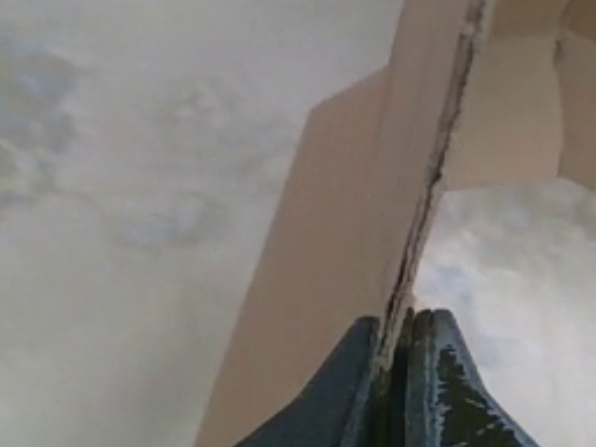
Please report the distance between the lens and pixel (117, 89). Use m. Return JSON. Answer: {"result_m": 0.453}
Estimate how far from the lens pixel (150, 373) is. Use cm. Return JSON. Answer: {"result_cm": 40.7}
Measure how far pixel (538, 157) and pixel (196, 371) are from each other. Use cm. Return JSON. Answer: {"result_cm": 16.2}
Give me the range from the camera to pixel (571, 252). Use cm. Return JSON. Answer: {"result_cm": 56.8}
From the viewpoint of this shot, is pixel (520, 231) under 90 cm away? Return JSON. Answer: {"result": true}
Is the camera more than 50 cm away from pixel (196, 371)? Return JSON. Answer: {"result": false}
